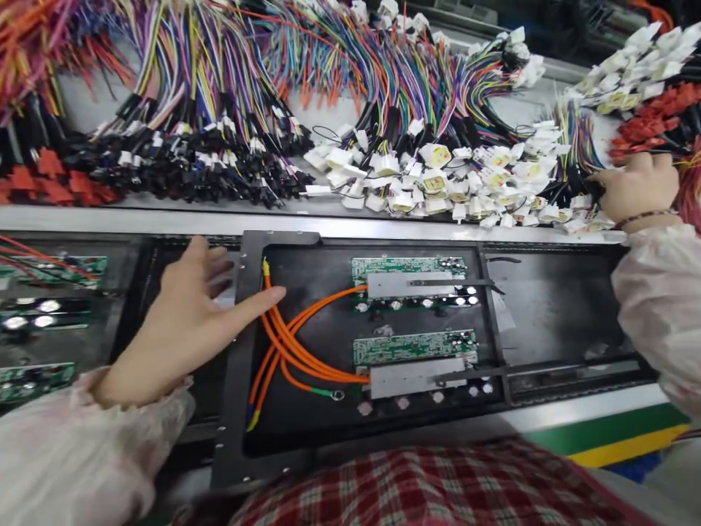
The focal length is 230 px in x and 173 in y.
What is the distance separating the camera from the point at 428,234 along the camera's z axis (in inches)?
12.71

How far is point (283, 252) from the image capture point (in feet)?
1.03

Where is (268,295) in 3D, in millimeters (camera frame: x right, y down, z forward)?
(-70, 39, 231)

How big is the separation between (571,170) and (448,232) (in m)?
0.28

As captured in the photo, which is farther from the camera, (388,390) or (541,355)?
(541,355)

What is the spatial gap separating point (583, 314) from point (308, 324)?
0.55 metres

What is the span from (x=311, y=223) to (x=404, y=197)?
13.8cm

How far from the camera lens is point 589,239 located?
317mm

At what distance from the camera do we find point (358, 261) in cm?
31.3

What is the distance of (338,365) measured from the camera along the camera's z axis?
0.28 m

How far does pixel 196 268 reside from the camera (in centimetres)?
24.1

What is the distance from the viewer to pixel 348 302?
0.30 m

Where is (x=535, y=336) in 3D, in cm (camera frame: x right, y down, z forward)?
(36.6, 19.9, 38.6)

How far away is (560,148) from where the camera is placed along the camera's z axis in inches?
10.82

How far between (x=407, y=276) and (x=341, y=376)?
0.532 feet

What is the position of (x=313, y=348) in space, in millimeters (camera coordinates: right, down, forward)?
(-39, 132, 287)

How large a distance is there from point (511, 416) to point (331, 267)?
348mm

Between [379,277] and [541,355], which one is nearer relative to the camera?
[379,277]

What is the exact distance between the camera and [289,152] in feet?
1.15

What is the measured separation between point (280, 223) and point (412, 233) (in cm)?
18.4
